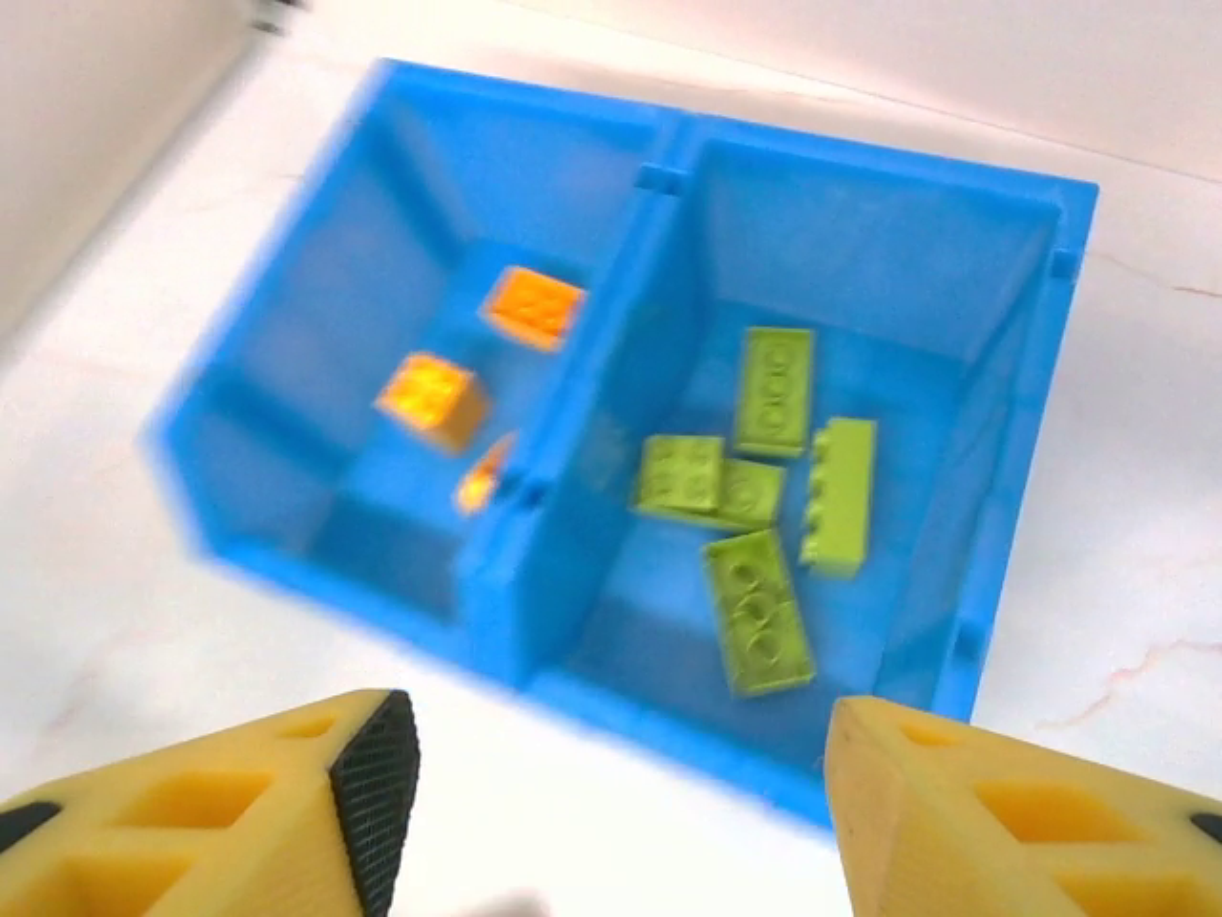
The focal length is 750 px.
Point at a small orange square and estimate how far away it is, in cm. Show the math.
Location: (531, 306)
Edges: (517, 338), (544, 275)
Apparent span = sqrt((544 - 517)**2 + (338 - 275)**2) = 69 px
Real span ~ 3.6 cm
Depth = focal length * real span / apparent span = 750 * 3.6 / 69 = 39.1 cm
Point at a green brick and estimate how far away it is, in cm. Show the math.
Location: (760, 635)
Edges: (733, 537), (776, 689)
Apparent span = sqrt((776 - 733)**2 + (689 - 537)**2) = 158 px
Real span ~ 6.5 cm
Depth = focal length * real span / apparent span = 750 * 6.5 / 158 = 30.9 cm
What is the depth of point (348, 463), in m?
0.396
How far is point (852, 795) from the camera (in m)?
0.085
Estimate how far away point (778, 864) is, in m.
0.300
